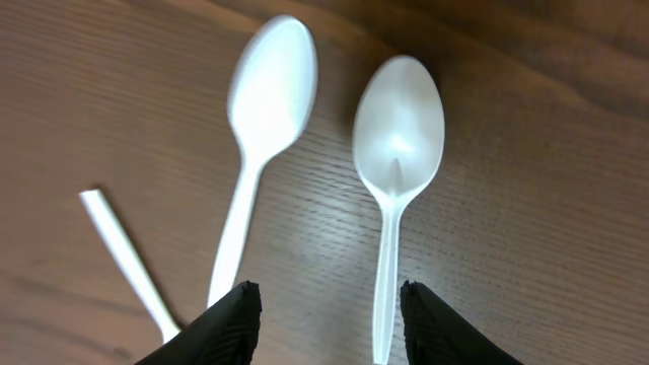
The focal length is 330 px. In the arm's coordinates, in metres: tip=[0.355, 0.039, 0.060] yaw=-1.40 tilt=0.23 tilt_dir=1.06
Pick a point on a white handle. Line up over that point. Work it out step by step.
White handle: pixel (104, 219)
Spot straight below the gripper: (350, 206)
Gap right in the image ≈ -0.148 m
Gap up in the image ≈ -0.022 m
Image right, in the arm's axes = (cos(yaw), sin(yaw)) = (cos(-1.40), sin(-1.40)) = (0.170, -0.985)
Image up, in the arm's axes = (-sin(yaw), cos(yaw)) = (0.985, 0.170)
Move = gap right · image right + gap up · image up = -0.148 · (0.170, -0.985) + (-0.022) · (0.985, 0.170) = (-0.047, 0.142) m
New position = tip + move = (0.355, 0.039) + (-0.047, 0.142) = (0.308, 0.181) m
Length of the move = √((-0.047)² + 0.142²) = 0.150 m
Lined up before the move (within 0.02 m)? 0.150 ≥ 0.02, so no
